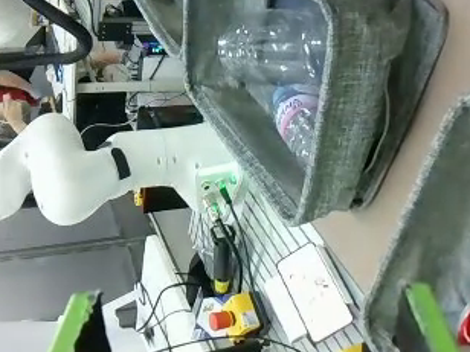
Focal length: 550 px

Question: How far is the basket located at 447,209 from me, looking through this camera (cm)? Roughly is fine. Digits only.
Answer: 37

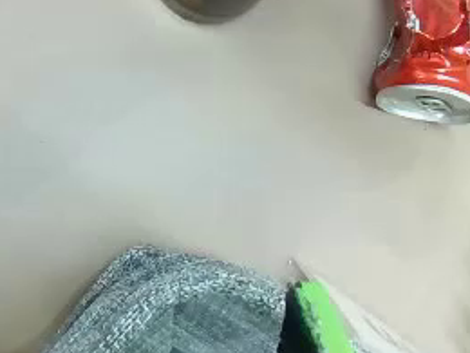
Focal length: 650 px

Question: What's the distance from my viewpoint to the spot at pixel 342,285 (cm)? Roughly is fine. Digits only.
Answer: 30

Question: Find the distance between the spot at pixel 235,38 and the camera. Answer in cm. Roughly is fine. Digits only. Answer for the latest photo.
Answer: 29

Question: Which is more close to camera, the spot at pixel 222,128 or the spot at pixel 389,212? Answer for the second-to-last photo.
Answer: spot at pixel 389,212

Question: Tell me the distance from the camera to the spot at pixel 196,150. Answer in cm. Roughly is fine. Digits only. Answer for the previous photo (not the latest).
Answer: 102

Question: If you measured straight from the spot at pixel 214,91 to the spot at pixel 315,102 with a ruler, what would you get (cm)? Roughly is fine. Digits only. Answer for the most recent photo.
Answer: 5

